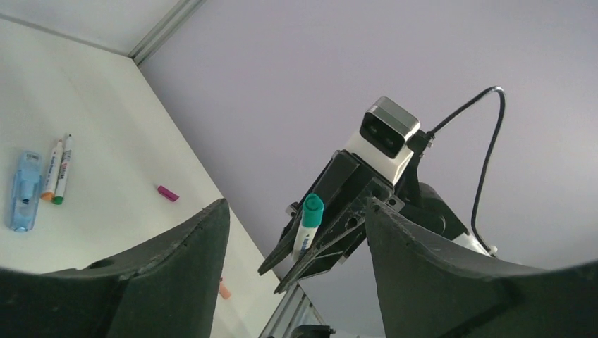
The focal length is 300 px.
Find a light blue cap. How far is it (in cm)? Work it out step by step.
Pixel: (312, 203)
Endpoints: (312, 227), (314, 194)
Apparent size = √((314 - 312)² + (227 - 194)²) = 33 px
Real size ≈ 2.1 cm
Depth = focal length · real size / apparent size = 300 · 2.1 / 33 = 19.1 cm
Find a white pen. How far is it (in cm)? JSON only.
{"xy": [65, 165], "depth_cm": 42.8}
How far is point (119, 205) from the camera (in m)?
0.476
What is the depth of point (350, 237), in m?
0.278
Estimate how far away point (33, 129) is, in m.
0.431
